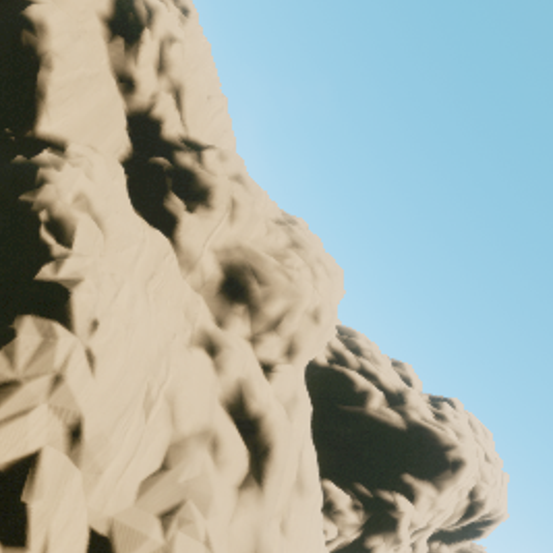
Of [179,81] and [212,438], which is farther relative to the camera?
[179,81]

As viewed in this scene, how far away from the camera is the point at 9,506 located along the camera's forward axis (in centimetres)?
1530

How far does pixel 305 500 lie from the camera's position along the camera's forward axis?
2318cm

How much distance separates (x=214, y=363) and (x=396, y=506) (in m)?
21.2

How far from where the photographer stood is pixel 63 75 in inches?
1046

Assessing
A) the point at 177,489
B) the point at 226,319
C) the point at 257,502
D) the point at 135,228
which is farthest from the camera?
the point at 226,319

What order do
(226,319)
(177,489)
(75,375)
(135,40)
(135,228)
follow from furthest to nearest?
(135,40) > (226,319) > (135,228) > (177,489) > (75,375)

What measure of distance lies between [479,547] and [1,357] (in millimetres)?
52280

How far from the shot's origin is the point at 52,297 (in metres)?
18.6

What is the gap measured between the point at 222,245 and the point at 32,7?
1188cm

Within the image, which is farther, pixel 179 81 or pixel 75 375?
pixel 179 81

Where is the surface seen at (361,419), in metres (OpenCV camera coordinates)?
(5.29, 9.22, 41.21)

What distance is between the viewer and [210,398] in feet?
75.0

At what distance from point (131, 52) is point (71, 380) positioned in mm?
20884

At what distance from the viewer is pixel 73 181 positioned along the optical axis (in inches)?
899

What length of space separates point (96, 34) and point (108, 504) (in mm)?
22961

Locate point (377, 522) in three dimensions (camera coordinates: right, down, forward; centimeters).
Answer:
(621, 1539, 3959)

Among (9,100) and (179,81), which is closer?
(9,100)

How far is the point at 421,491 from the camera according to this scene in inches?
1629

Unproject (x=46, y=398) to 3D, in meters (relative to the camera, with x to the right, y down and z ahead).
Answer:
(-5.96, 3.22, 16.73)

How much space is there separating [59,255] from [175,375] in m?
5.38

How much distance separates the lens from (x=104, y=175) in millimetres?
24913

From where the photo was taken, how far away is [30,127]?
25484 mm
